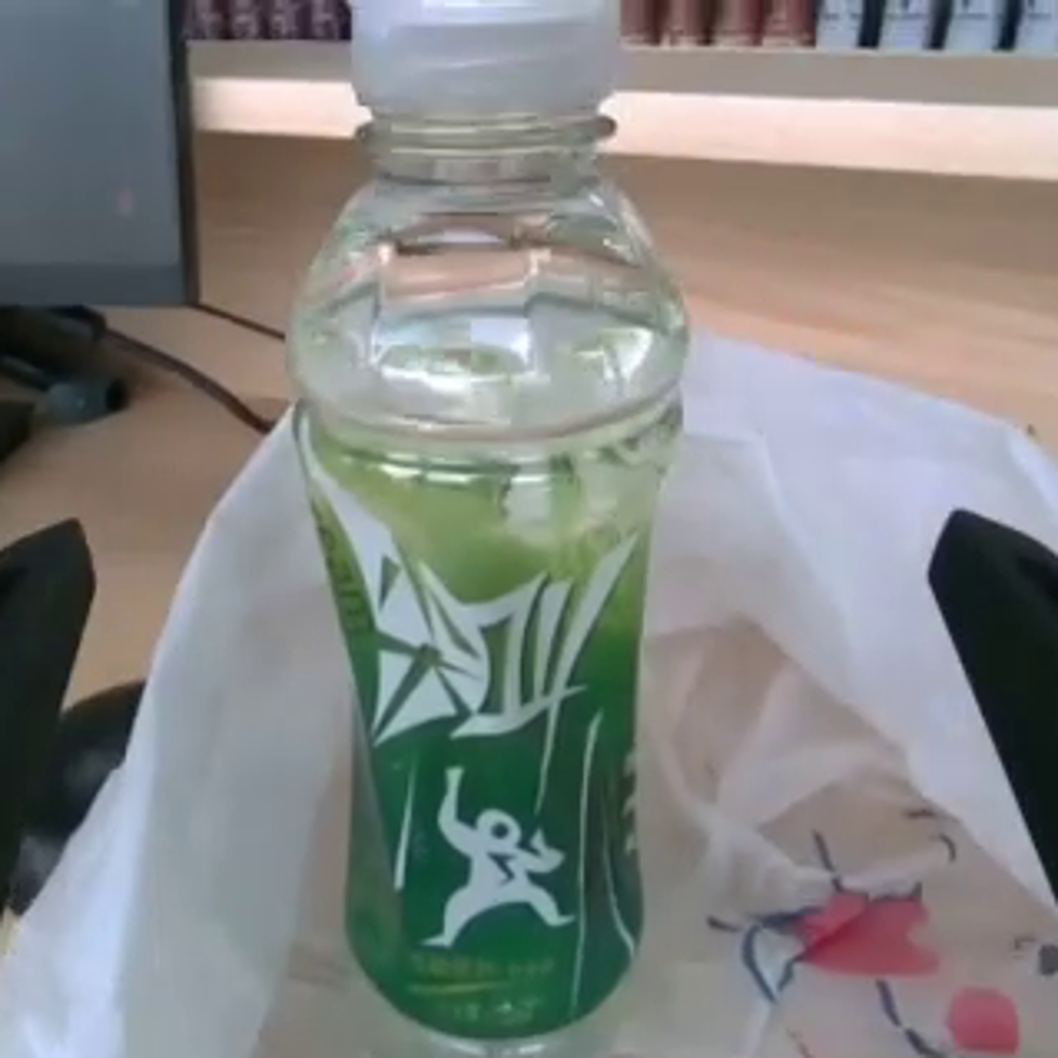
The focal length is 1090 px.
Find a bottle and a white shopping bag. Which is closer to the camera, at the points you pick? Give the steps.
Bottle: pixel (492, 320), depth ≈ 15.7 cm
White shopping bag: pixel (860, 1006), depth ≈ 25.5 cm
Compare the depths: 15.7 < 25.5
Closer to the camera: bottle
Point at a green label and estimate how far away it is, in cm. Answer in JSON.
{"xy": [492, 615], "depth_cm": 17.6}
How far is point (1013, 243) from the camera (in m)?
0.384
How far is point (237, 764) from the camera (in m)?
0.230
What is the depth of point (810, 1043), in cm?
24.7
